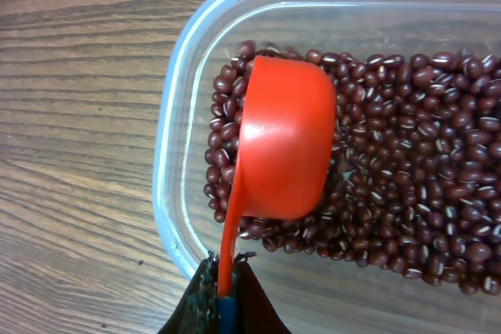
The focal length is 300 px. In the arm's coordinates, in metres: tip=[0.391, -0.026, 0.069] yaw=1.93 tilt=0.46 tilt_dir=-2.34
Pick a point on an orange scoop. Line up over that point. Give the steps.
Orange scoop: at (289, 114)
Where the gripper would land: (251, 241)
Offset right in the picture ≈ 0.018 m
Offset up in the picture ≈ 0.050 m
Picture right, in the arm's axes = (cos(yaw), sin(yaw)) = (cos(1.93), sin(1.93)) = (-0.352, 0.936)
Picture up, in the arm's axes = (-sin(yaw), cos(yaw)) = (-0.936, -0.352)
Move = offset right * picture right + offset up * picture up = 0.018 * (-0.352, 0.936) + 0.050 * (-0.936, -0.352) = (-0.053, -0.001) m
New position = tip + move = (0.391, -0.026) + (-0.053, -0.001) = (0.338, -0.027) m
Length of the move = sqrt((-0.053)^2 + (-0.001)^2) = 0.053 m
Lined up before moving (within 0.02 m)? 0.053 >= 0.02, so no
